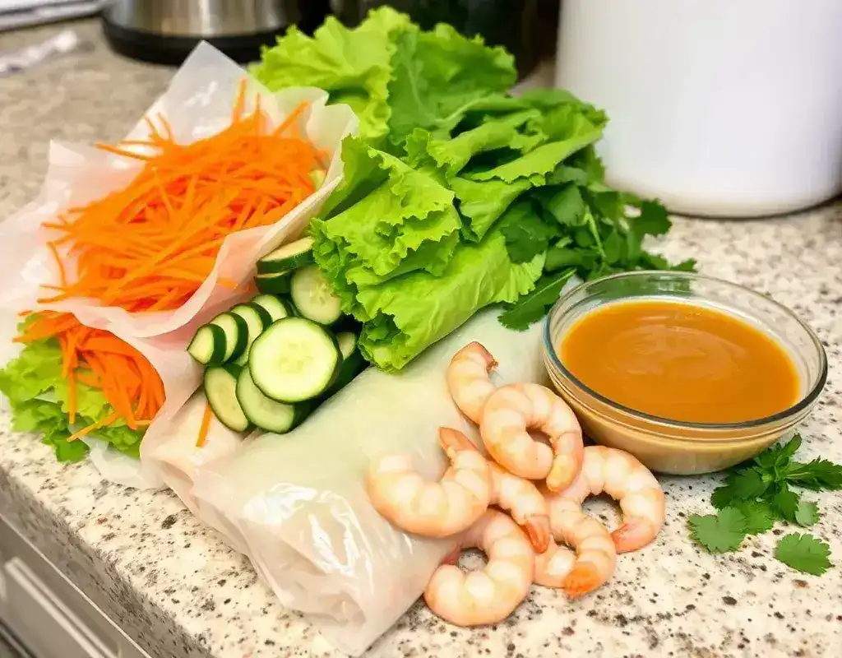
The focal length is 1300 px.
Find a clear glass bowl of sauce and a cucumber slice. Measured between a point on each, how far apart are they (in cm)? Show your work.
Clear glass bowl of sauce: at (682, 368), depth ≈ 63.9 cm
Cucumber slice: at (294, 359), depth ≈ 60.6 cm
Difference in the image plane ≈ 18.7 cm
Depth difference = 63.9 − 60.6 = 3.3 cm
Straight-line distance = √(difference in the image plane² + depth difference²) = √(18.7² + 3.3²) = 19.0 cm
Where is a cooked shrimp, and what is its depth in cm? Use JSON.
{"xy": [432, 496], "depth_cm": 55.4}
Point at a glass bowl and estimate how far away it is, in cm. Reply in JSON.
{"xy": [670, 433], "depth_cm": 59.5}
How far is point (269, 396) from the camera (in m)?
0.596
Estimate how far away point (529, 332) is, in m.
0.670
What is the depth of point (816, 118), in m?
0.786
